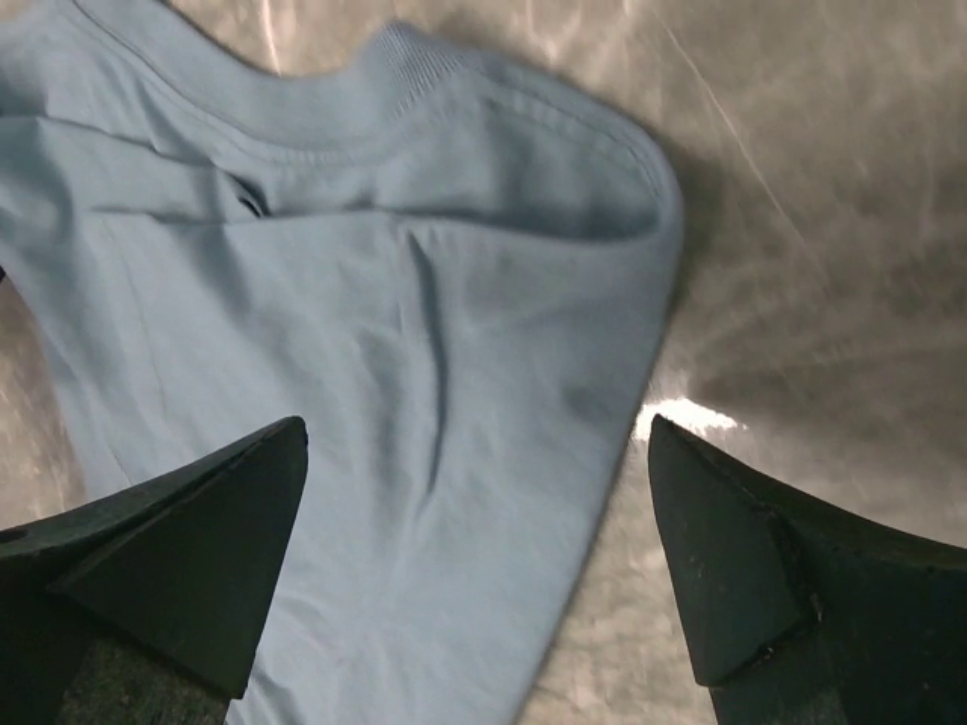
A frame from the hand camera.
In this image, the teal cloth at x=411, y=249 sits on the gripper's left.
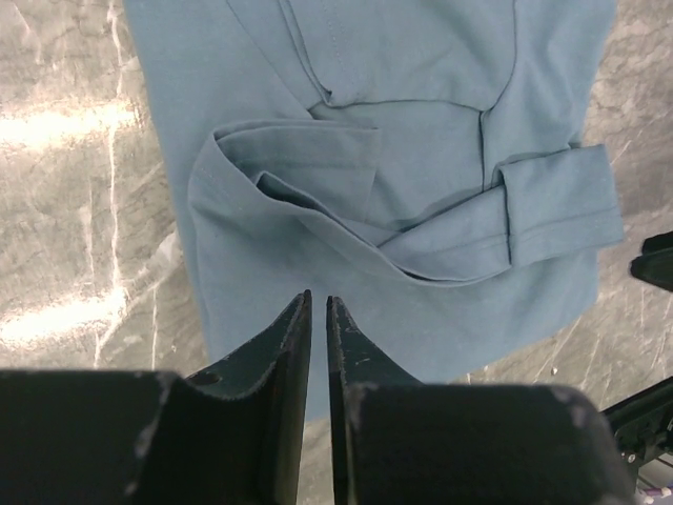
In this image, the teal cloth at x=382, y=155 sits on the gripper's right.
